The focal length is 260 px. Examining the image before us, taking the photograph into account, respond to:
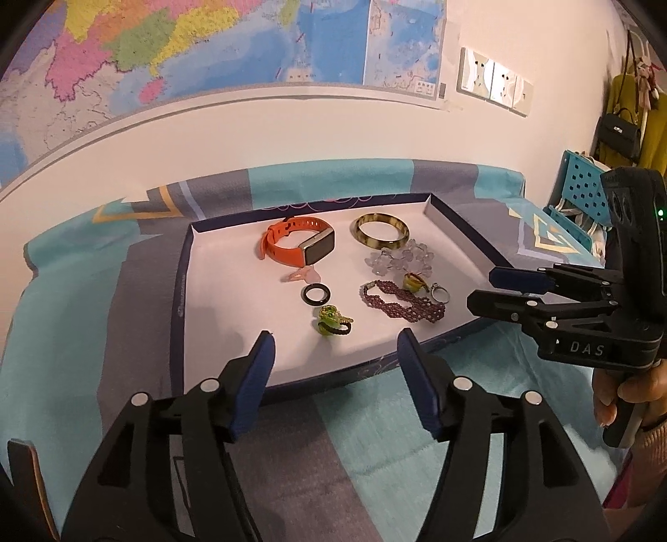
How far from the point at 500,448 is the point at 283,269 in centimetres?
23.2

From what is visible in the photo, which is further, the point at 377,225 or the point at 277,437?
the point at 377,225

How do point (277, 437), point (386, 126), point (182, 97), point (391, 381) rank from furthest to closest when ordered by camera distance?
point (386, 126)
point (182, 97)
point (391, 381)
point (277, 437)

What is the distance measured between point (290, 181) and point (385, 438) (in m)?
0.305

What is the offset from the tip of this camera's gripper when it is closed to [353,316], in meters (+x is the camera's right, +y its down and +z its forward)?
(0.015, 0.002, 0.067)

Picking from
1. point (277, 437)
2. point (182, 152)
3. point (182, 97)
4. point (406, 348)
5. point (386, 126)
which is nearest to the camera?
point (406, 348)

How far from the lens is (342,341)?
0.180m

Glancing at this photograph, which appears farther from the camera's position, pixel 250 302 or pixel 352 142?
pixel 352 142

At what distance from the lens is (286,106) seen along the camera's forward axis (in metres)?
0.274

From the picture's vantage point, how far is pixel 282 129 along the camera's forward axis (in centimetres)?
29.2

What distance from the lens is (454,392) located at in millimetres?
66

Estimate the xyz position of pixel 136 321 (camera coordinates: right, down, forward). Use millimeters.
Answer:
(-172, 45, 170)

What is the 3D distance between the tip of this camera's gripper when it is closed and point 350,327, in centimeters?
5.4

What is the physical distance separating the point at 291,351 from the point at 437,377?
11.8cm

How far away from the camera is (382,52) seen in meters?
0.254

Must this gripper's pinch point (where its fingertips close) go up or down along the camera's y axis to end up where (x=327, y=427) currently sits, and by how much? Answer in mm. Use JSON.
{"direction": "down", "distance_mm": 61}

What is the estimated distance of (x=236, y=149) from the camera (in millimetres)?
287

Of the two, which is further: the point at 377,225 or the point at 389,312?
the point at 377,225

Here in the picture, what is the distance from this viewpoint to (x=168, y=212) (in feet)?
0.921

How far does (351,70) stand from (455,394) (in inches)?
14.25

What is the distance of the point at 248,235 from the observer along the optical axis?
25.7 centimetres

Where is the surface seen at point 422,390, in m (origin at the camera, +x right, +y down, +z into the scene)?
(0.028, 0.039, 0.073)

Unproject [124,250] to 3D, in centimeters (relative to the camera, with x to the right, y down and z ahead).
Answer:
(-26.3, -2.4, 23.9)

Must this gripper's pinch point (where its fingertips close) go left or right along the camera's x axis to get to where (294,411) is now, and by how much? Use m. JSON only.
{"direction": "left", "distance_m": 0.025}

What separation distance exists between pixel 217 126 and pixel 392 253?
0.259 metres

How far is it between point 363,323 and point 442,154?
14.31 inches

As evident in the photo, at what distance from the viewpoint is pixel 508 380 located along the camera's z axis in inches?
6.15
